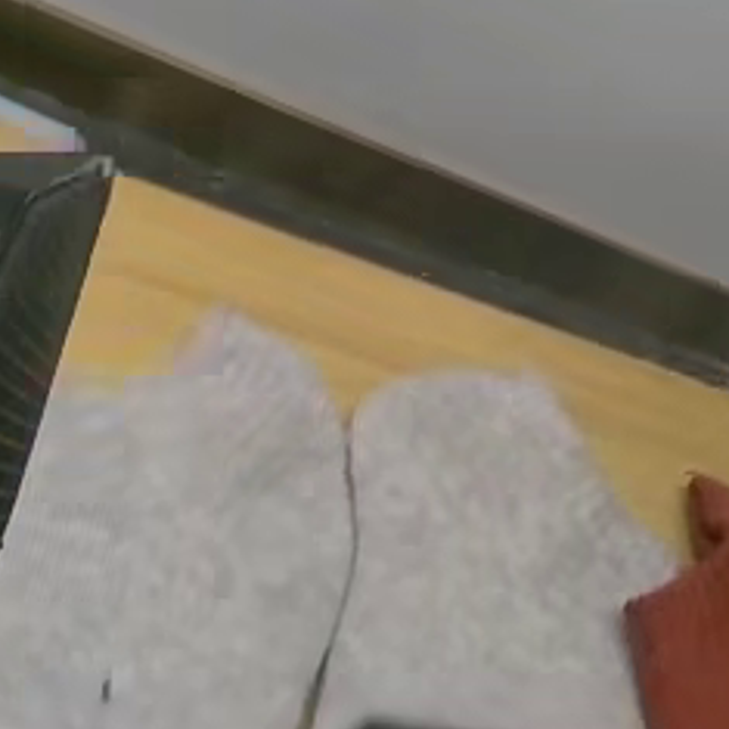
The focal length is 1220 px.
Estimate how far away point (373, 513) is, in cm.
25.9
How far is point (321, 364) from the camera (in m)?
0.29
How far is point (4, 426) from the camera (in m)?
0.07
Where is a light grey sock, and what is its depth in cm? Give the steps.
Location: (500, 550)
Edges: (356, 572), (621, 603)
Size in pixels = √((621 − 356)² + (603 − 572)²) = 267 px
Physical size ≈ 5.7 cm
Distance = focal length × physical size / size in pixels = 1220 × 5.7 / 267 = 26.0 cm
